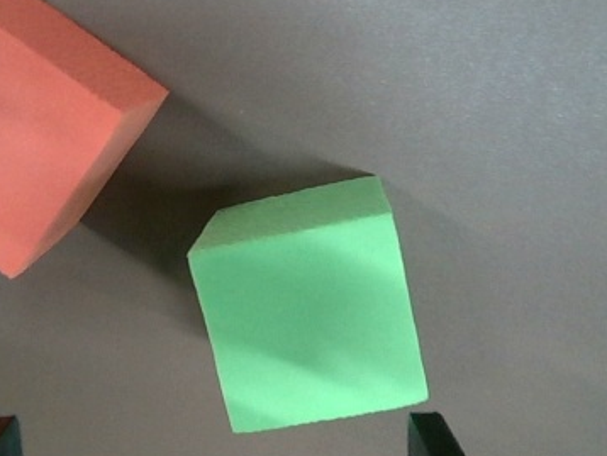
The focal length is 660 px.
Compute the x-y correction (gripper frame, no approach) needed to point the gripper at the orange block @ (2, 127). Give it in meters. Left 0.060 m, up 0.073 m.
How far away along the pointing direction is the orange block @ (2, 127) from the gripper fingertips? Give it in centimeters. Roughly 2.6 cm.
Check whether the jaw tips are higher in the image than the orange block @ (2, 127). No.
